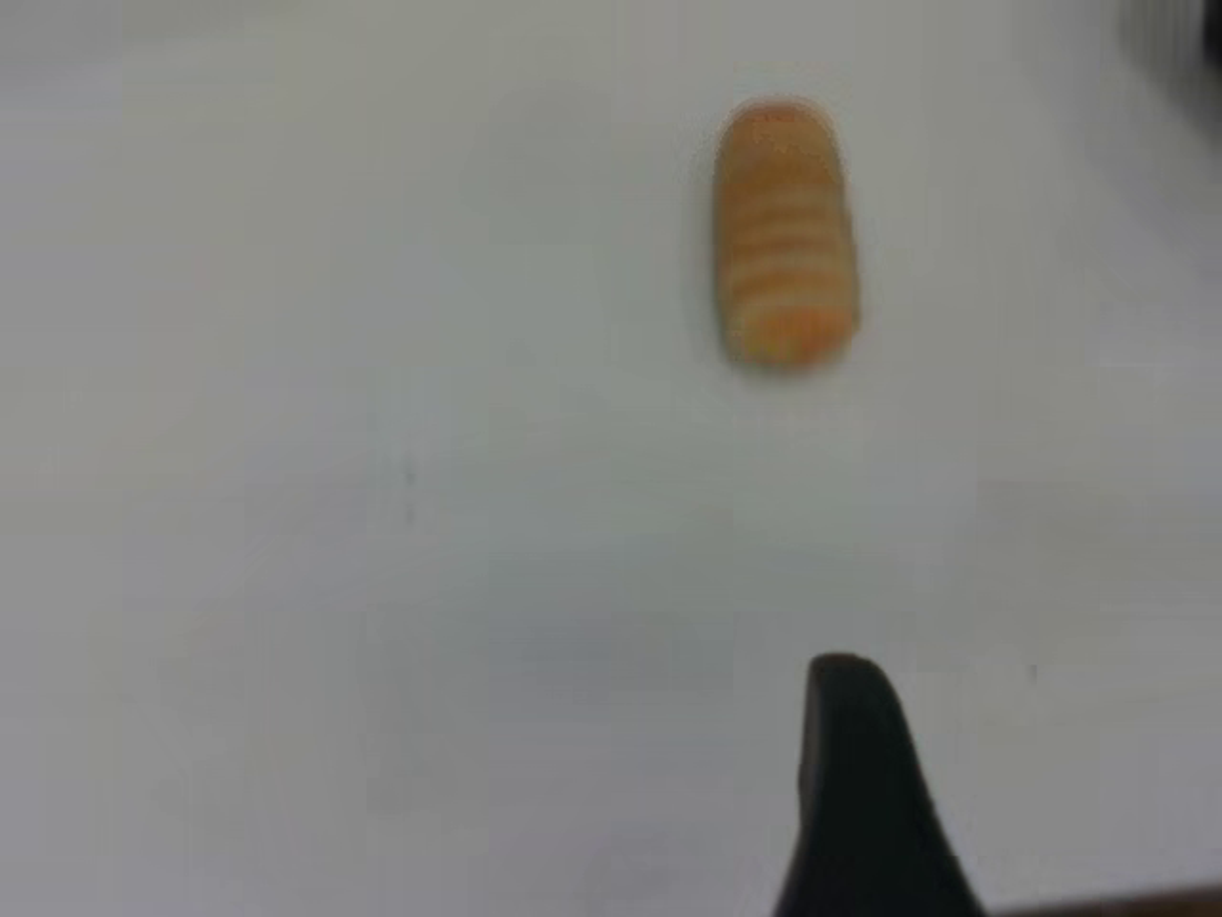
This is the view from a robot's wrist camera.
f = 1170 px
4 centimeters wide hole, the bread pass or not
No

Report the depth value at the bread. Tell me briefly.
In this image, the depth of the bread is roughly 52.5 centimeters.

